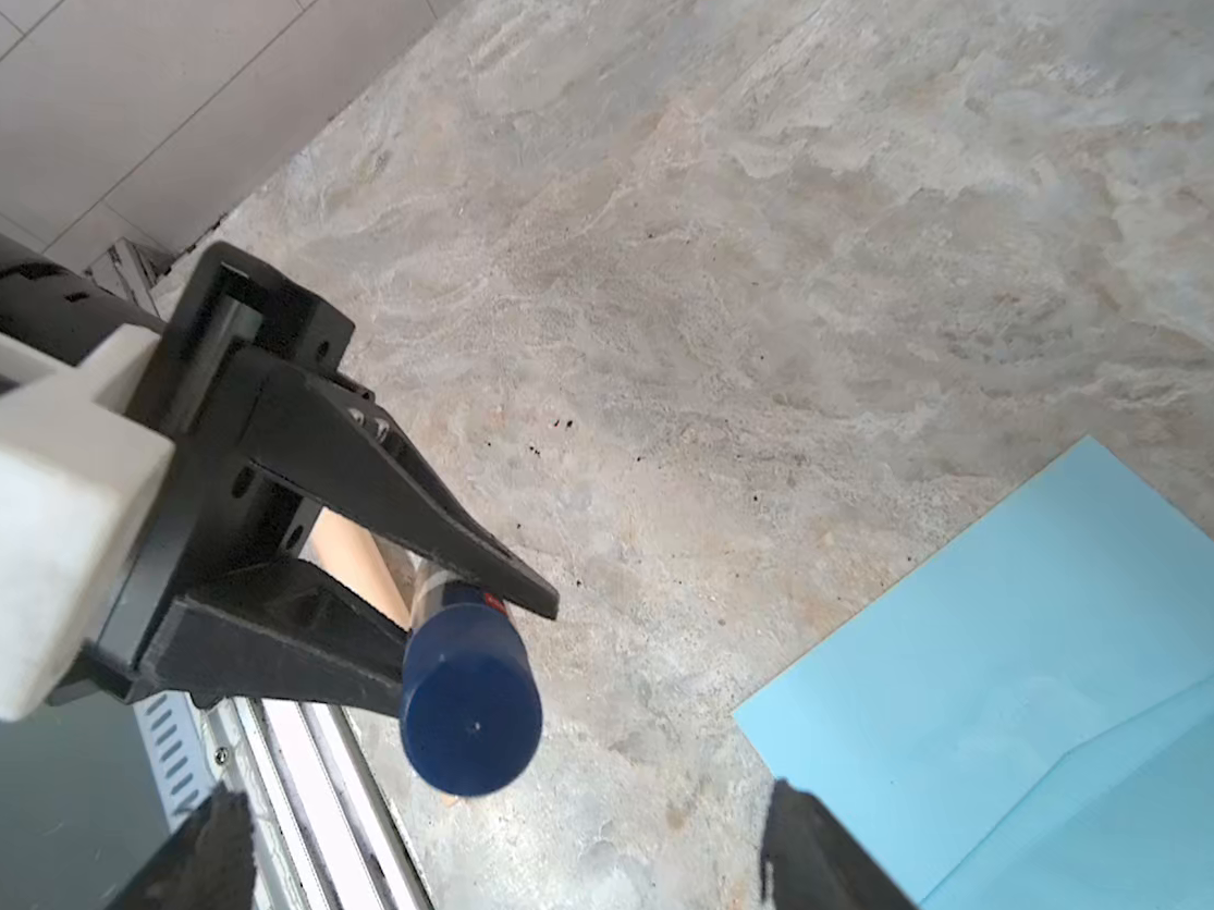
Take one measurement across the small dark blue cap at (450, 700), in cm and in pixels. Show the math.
Actual size ≈ 2.3 cm
Endpoints: (399, 716), (531, 676)
Apparent size = sqrt((531 - 399)^2 + (716 - 676)^2) = 138 px
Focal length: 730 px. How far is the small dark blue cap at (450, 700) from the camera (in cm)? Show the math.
Depth = focal length * actual size / apparent size = 730 * 2.3 / 138 = 12.2 cm
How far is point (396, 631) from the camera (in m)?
0.20
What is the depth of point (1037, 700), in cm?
33.7
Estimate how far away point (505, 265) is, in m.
0.52
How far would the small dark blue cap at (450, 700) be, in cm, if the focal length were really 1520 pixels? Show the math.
Depth = focal length * actual size / apparent size = 1520 * 2.3 / 138 = 25.3 cm
